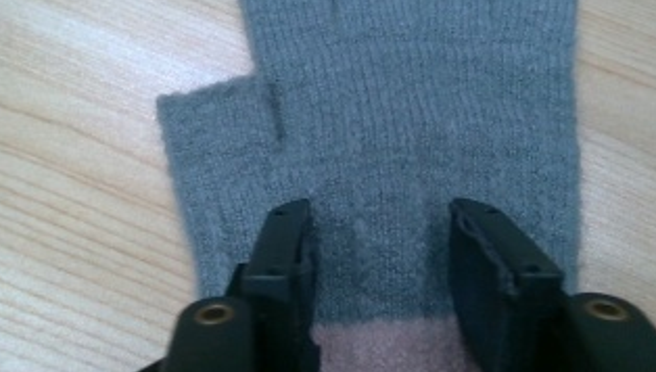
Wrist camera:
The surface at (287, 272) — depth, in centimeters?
6.9
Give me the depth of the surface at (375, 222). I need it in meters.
0.097
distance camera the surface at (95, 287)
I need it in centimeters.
11.4
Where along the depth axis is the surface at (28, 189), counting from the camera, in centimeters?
12.1
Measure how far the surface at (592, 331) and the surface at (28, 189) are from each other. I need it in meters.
0.131
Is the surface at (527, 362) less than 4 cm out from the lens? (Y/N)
N
